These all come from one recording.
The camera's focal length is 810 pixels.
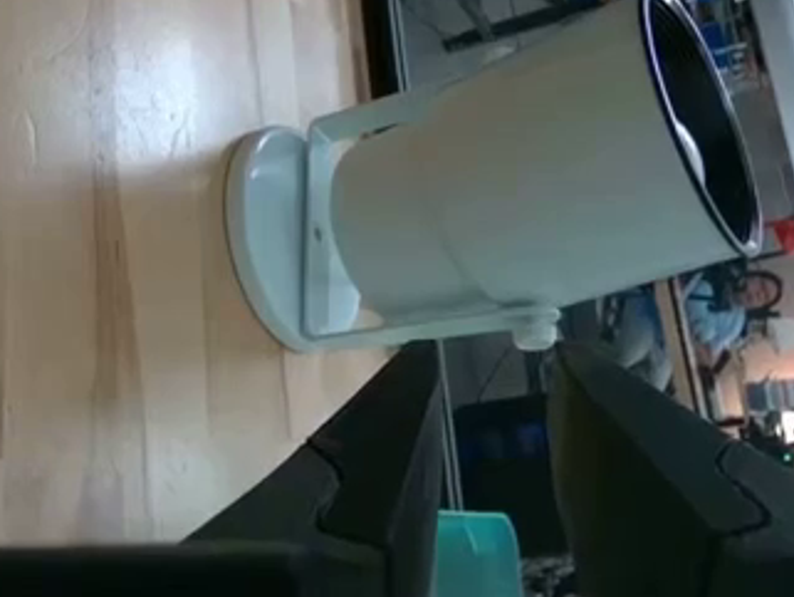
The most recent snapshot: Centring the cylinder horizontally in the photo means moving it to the left.
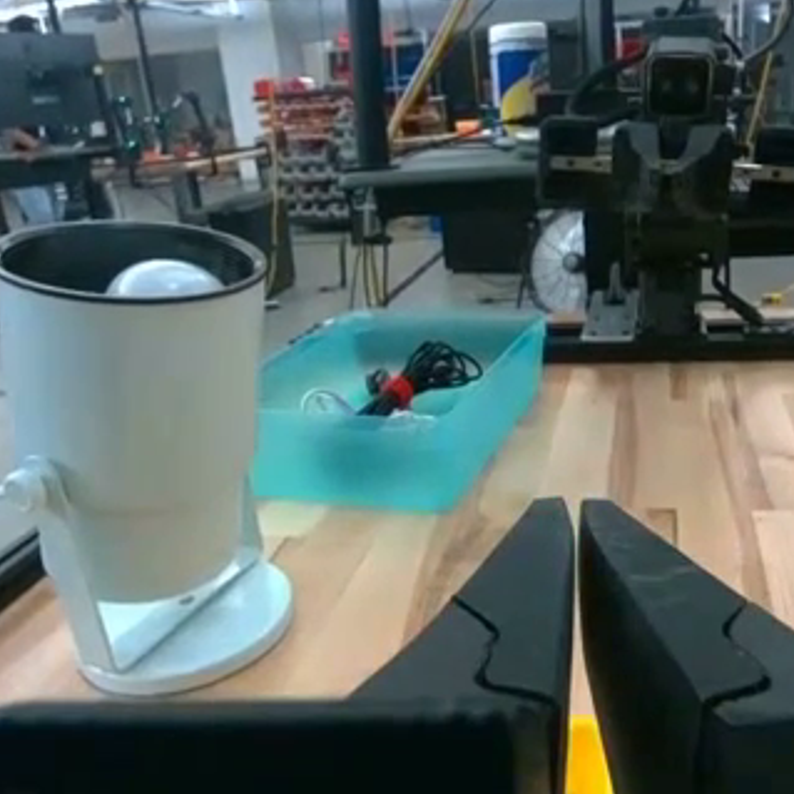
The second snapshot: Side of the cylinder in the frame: left.
